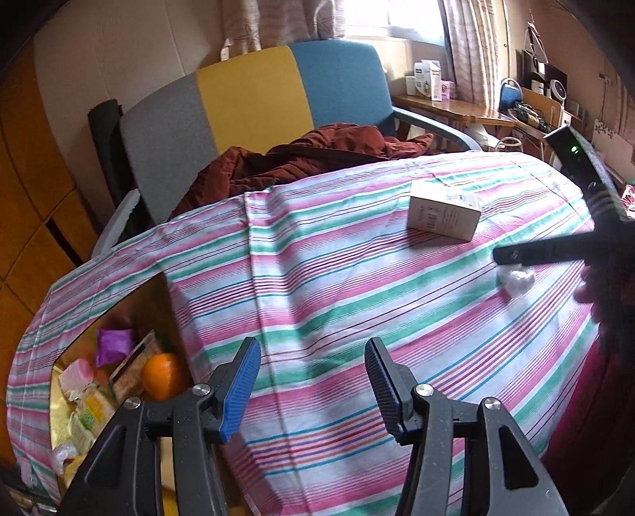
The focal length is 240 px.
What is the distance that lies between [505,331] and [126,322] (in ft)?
1.48

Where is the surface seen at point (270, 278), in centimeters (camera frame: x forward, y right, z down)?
(28.9, -5.0, 0.1)

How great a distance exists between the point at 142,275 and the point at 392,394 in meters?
0.41

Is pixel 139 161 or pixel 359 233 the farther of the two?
pixel 139 161

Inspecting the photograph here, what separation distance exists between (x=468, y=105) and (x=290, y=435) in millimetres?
1556

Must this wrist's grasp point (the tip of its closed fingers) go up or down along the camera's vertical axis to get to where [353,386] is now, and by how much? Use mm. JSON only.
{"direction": "down", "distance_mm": 56}

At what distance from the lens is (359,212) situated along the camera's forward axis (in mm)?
344

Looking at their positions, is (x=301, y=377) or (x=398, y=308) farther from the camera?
(x=398, y=308)

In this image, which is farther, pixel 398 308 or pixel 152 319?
pixel 152 319

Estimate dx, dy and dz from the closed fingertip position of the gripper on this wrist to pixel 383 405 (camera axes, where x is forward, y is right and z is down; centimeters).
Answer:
(-5.2, 2.6, 1.2)

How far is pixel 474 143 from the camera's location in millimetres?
573

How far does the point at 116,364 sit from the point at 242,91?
0.92 m

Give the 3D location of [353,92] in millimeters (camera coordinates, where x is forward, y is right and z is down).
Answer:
(764, 165, -744)

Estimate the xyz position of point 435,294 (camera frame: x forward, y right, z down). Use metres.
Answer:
(0.232, 0.129, 0.018)

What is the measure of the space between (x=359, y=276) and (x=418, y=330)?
0.09m

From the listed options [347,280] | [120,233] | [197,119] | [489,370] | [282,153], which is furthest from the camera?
[197,119]

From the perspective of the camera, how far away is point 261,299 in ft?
0.86

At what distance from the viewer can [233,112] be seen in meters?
0.72

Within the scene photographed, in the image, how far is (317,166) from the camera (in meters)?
0.52

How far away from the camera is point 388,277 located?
257 mm

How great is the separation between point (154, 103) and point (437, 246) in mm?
1060

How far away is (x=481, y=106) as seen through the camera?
0.95m

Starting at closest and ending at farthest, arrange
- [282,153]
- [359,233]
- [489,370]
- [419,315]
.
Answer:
1. [489,370]
2. [419,315]
3. [359,233]
4. [282,153]

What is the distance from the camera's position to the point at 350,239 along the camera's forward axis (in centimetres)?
30.6

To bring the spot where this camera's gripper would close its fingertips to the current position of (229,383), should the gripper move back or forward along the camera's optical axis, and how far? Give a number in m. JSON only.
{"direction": "back", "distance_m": 0.052}

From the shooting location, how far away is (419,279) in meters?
0.25

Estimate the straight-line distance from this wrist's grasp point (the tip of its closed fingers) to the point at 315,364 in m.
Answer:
0.09
